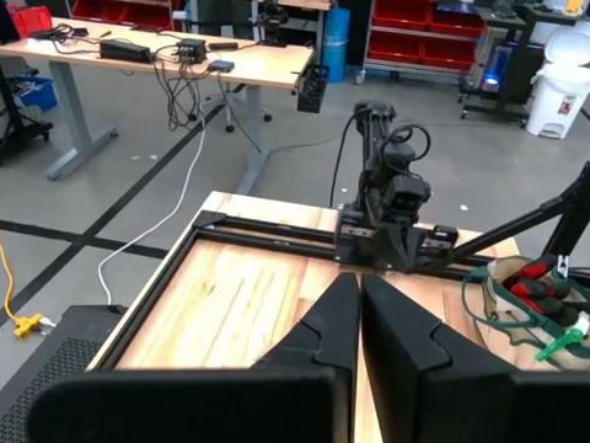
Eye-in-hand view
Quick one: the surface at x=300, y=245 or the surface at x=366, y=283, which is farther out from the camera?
the surface at x=300, y=245

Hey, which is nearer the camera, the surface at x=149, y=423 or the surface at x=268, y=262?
the surface at x=149, y=423

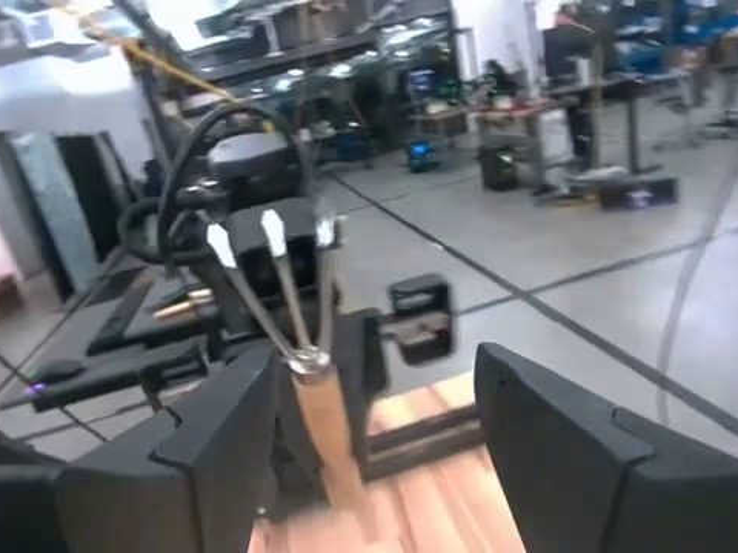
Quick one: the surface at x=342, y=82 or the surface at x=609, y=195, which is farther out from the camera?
the surface at x=342, y=82

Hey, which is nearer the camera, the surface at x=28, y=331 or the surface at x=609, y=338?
the surface at x=609, y=338

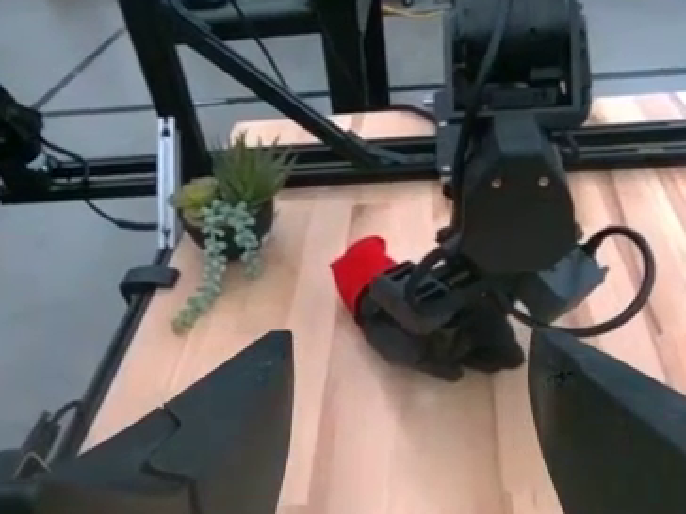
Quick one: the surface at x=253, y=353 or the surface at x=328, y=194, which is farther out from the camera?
the surface at x=328, y=194

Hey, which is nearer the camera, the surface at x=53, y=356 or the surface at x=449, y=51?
the surface at x=449, y=51

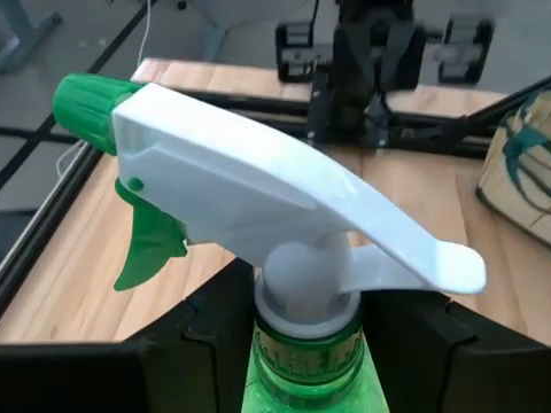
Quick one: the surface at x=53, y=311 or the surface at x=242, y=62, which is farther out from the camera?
the surface at x=242, y=62

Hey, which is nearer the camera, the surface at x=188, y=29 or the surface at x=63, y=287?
the surface at x=63, y=287

